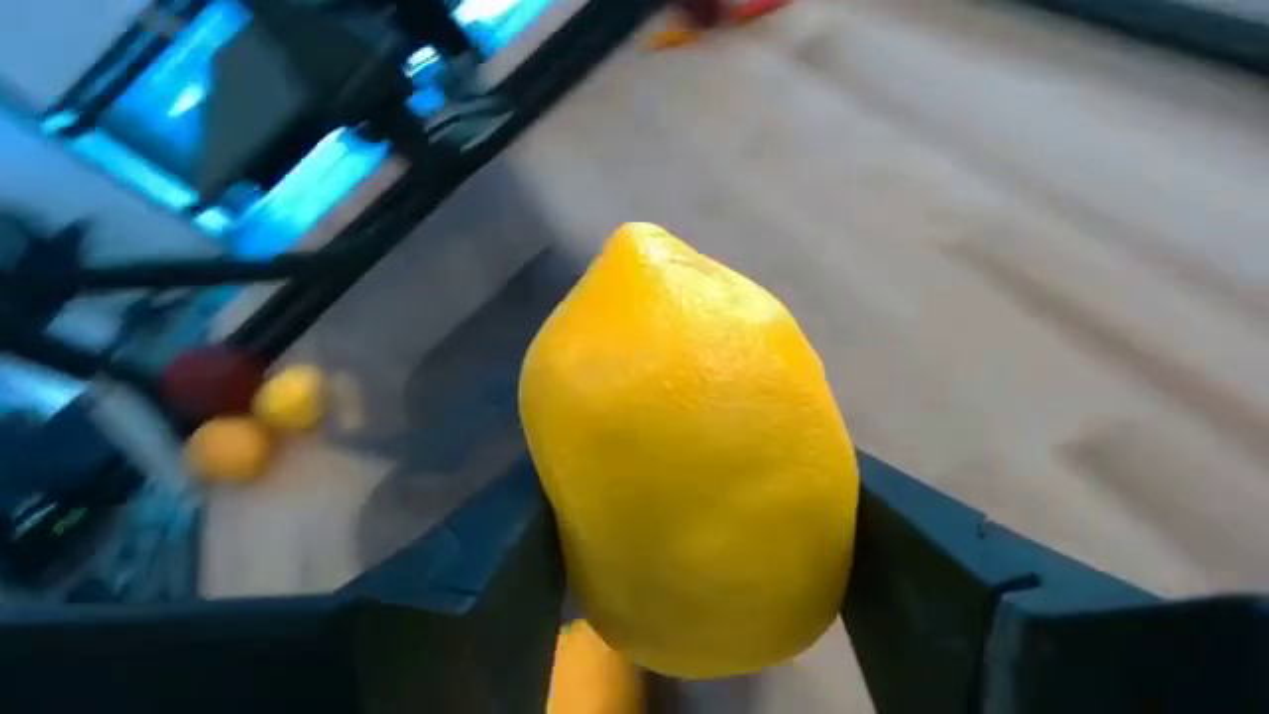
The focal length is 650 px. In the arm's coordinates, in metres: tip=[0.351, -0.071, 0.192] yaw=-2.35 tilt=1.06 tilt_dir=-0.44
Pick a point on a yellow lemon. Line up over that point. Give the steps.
Yellow lemon: at (689, 455)
Where the gripper would land: (709, 468)
Error right in the picture ≈ 0.010 m (measured parallel to the ground, though from here the point appears left of the landing spot)
Error up in the picture ≈ -0.011 m (measured parallel to the ground, though from here the point appears above the landing spot)
Picture right, in the arm's axes = (cos(yaw), sin(yaw)) = (cos(-2.35), sin(-2.35)) = (-0.703, -0.711)
Picture up, in the arm's axes = (-sin(yaw), cos(yaw)) = (0.711, -0.703)
Move = error right * picture right + error up * picture up = 0.010 * (-0.703, -0.711) + (-0.011) * (0.711, -0.703) = (-0.015, 0.001) m
Goal = tip + move = (0.351, -0.071) + (-0.015, 0.001) = (0.336, -0.070) m
Distance to move = sqrt((-0.015)^2 + 0.001^2) = 0.015 m
Lined up to begin with (within 0.02 m)? 0.015 < 0.02, so yes
